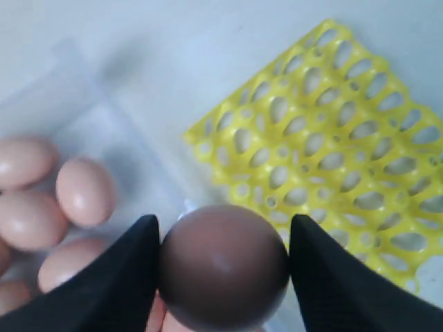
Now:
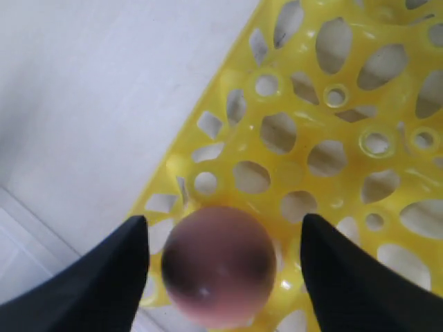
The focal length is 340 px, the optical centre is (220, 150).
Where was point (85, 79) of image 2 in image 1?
[171, 61]
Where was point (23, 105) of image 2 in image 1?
[131, 62]
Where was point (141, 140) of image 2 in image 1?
[195, 100]
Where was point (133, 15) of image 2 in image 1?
[206, 41]
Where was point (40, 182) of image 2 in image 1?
[131, 103]
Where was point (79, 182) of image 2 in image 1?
[154, 110]
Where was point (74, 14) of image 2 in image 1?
[174, 28]
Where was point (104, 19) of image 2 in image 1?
[190, 37]
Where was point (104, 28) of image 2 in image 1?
[189, 41]
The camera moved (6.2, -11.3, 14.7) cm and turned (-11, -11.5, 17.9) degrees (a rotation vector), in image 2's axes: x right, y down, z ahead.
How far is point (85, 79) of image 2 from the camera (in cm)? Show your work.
Same point in image 1: (171, 61)
Lens distortion: small
With the camera's turn undone = (171, 61) rotated by (11, 11.5, -17.9) degrees = (201, 0)
Disparity in x = 201 - 85 = 116 px
Pixels from centre = 201 - 220 = -19 px
Depth = (focal length × move right - pixels from centre × move ahead) / disparity = (340 × 6.2 - (-19) × 14.7) / 116 = (2108 - (-279.3)) / 116 = 2387.3 / 116 = 20.6 cm
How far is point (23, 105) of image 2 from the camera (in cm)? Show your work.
Same point in image 1: (131, 62)
Lens distortion: small
With the camera's turn undone = (131, 62) rotated by (11, 11.5, -17.9) degrees = (164, 17)
Disparity in x = 164 - 23 = 141 px
Pixels from centre = 164 - 220 = -56 px
Depth = (focal length × move right - pixels from centre × move ahead) / disparity = (340 × 6.2 - (-56) × 14.7) / 141 = (2108 - (-823.2)) / 141 = 2931.2 / 141 = 20.8 cm
